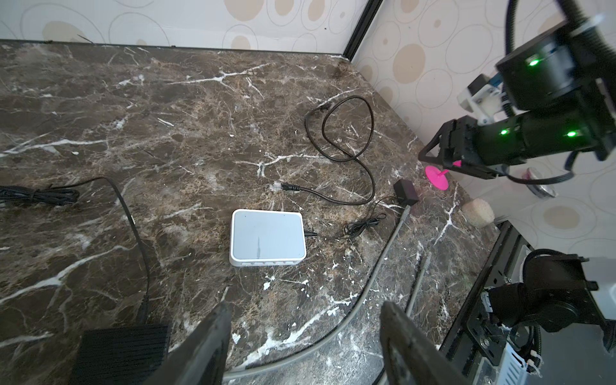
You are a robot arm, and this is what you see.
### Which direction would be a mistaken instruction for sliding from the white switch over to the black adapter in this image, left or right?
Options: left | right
left

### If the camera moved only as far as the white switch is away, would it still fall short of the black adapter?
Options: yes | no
yes

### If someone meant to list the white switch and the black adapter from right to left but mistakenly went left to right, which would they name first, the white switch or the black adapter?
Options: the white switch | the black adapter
the white switch

